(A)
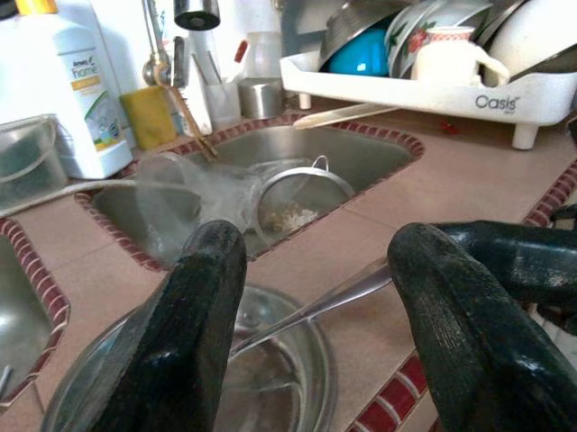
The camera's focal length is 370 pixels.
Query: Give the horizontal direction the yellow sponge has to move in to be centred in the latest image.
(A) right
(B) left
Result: (A)
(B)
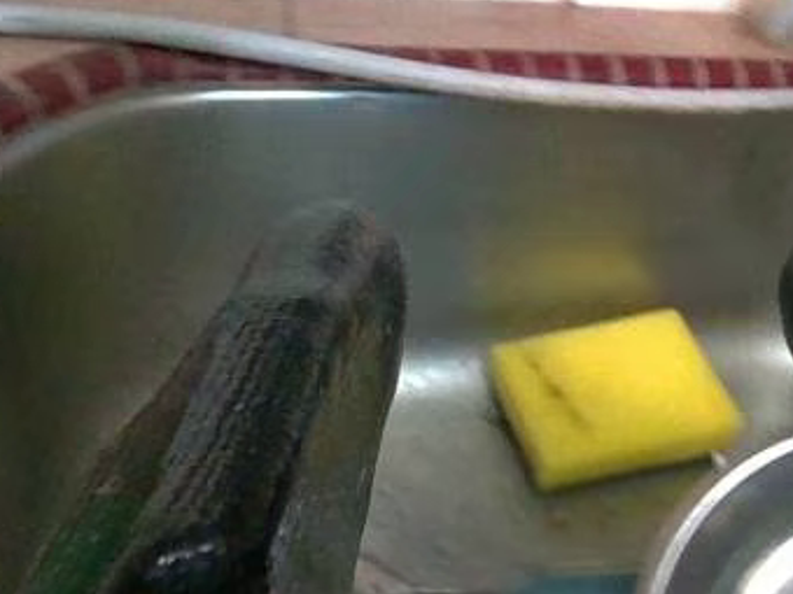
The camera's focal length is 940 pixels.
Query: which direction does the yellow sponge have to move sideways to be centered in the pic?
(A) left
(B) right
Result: (A)
